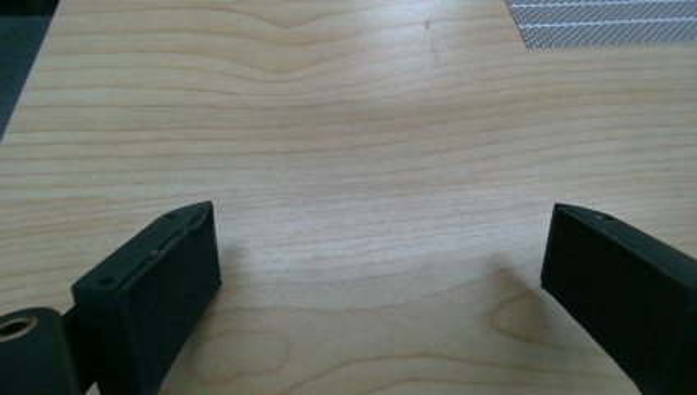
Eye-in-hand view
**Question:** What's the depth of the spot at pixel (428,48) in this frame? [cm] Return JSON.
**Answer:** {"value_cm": 14.4}

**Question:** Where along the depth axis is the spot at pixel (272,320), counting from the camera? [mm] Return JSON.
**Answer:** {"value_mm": 98}

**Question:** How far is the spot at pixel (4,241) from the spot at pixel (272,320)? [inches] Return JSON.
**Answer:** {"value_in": 3.3}

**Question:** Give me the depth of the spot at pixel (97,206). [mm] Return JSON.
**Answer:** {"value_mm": 111}

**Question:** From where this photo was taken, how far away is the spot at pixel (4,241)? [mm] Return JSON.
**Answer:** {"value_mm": 106}

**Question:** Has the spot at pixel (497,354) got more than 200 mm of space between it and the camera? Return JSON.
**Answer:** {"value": false}

